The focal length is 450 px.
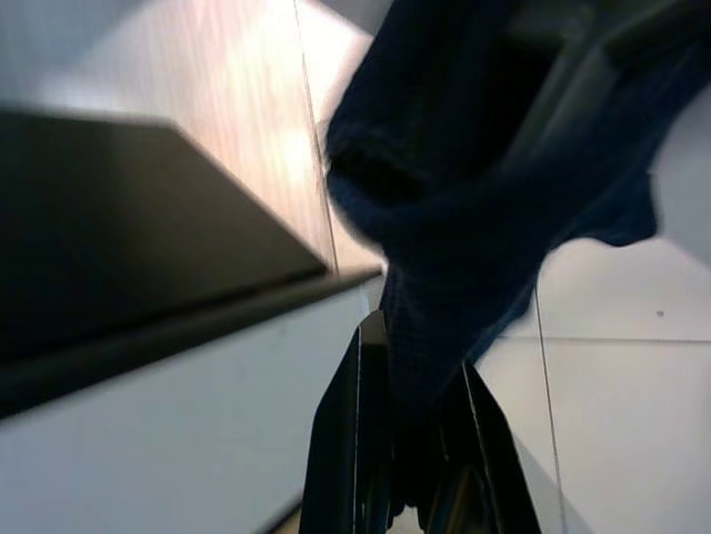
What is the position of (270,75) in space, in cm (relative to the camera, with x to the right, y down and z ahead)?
(-20.2, -43.5, 102.8)

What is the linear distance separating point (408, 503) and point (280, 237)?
0.961 meters

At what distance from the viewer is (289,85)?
3.318ft

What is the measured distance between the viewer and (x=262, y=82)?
3.418 ft

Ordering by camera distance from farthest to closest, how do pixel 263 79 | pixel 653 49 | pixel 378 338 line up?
pixel 263 79
pixel 378 338
pixel 653 49

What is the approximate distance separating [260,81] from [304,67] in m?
0.125

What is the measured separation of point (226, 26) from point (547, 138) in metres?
1.171

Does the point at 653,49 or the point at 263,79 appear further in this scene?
the point at 263,79

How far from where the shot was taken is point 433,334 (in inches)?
2.78

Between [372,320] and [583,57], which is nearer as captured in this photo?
[583,57]

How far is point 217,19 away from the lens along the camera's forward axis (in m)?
1.050

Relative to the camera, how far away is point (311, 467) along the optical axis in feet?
0.258

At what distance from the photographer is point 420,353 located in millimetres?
72

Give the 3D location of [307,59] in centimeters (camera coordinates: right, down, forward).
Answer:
(-11.3, -45.0, 98.2)

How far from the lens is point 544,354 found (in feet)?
2.828

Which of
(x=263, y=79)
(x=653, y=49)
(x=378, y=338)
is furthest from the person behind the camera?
(x=263, y=79)

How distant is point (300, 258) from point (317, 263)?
1.93 inches

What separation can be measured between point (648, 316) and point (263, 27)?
3.184 feet

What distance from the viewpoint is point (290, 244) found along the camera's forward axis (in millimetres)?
1007

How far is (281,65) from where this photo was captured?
1.008 m

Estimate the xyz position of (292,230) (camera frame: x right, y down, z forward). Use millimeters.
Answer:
(-158, -82, 1078)

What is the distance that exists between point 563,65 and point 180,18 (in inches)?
50.38
